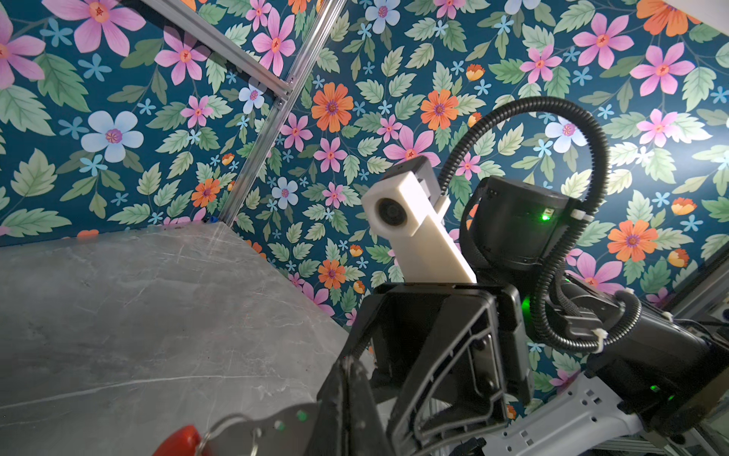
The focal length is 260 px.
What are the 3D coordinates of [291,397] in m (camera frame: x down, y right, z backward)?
(0.274, -0.102, -0.451)

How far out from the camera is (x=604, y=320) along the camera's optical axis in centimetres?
20.9

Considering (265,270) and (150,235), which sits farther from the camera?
(265,270)

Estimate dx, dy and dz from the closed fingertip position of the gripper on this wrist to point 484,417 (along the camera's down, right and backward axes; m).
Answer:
(0.036, 0.068, -0.034)

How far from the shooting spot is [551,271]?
19.1 centimetres

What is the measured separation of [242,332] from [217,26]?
0.528 m

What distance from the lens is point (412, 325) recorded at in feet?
0.575

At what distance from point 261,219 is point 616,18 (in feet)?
3.060

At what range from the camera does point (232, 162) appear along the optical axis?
0.702 meters

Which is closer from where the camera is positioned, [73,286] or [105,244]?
[73,286]

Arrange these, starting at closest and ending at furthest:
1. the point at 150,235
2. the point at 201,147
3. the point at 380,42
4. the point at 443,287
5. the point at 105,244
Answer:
the point at 443,287, the point at 105,244, the point at 150,235, the point at 201,147, the point at 380,42

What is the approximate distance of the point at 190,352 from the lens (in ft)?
1.340

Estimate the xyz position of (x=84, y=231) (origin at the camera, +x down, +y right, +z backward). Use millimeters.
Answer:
(0, -488, -470)

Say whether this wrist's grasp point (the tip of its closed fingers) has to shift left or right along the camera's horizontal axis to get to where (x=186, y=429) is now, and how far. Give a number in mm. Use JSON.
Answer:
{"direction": "left", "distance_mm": 74}

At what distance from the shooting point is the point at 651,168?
533 millimetres

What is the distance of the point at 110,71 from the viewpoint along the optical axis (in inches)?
14.76

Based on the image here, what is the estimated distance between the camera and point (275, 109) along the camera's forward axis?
70.6 centimetres

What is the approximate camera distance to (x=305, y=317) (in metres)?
0.640

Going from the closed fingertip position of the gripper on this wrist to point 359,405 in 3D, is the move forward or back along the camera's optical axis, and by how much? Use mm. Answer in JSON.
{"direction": "back", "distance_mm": 22}

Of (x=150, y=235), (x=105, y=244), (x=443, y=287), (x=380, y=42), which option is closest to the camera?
(x=443, y=287)

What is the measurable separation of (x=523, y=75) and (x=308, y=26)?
51.8cm

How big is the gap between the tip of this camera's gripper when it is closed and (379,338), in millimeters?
85

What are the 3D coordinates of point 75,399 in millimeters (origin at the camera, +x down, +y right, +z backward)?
(179, -312, -291)

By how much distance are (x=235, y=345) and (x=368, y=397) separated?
468mm

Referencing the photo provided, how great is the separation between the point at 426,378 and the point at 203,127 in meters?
0.632

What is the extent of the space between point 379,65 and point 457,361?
686 mm

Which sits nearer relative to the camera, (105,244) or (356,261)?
(105,244)
